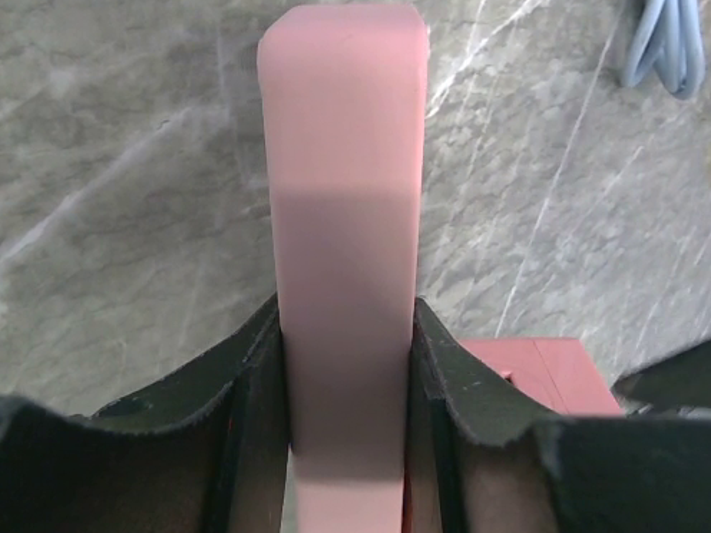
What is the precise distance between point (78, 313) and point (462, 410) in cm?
14.3

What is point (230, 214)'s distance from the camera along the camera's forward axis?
19.6 centimetres

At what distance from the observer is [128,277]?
0.599ft

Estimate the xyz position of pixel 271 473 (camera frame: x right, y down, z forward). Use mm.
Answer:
(-16, 40, 110)

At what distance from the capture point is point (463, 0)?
22.5cm

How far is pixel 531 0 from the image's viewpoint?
0.249 metres

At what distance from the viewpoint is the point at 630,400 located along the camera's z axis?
191 millimetres

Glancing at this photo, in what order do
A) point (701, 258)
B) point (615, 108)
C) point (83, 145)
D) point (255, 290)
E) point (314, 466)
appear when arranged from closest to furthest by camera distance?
point (314, 466), point (83, 145), point (255, 290), point (615, 108), point (701, 258)

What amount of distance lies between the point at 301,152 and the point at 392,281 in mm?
31

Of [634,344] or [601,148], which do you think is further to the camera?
[634,344]

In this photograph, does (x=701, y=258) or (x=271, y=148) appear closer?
(x=271, y=148)

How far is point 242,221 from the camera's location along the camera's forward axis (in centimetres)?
20.0

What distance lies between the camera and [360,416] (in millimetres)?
130

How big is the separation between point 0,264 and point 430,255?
0.174 meters

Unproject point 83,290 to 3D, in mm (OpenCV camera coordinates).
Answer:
(-83, 7, 175)

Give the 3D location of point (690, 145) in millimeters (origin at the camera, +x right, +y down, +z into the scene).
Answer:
(252, -91, 405)

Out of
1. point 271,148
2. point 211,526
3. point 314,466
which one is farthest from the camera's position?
point 314,466

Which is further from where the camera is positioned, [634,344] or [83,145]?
[634,344]

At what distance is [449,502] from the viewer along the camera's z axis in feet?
0.217

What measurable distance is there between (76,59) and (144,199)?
4.4 centimetres

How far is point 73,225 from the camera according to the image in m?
0.167

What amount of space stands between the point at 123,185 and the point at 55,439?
0.471ft

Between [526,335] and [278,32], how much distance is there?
0.299 metres
